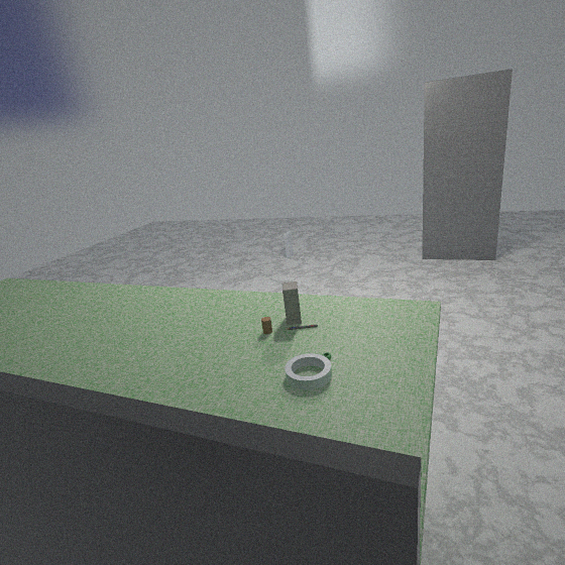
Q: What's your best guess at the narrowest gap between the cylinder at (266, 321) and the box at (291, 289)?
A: 4.7 cm
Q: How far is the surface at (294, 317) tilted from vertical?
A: 0°
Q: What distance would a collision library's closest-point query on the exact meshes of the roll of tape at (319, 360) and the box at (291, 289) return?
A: 19.7 cm
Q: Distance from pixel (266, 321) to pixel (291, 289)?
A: 11.1 cm
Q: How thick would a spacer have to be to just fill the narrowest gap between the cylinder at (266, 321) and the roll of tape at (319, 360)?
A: 17.9 cm
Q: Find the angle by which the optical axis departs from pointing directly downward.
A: 68°
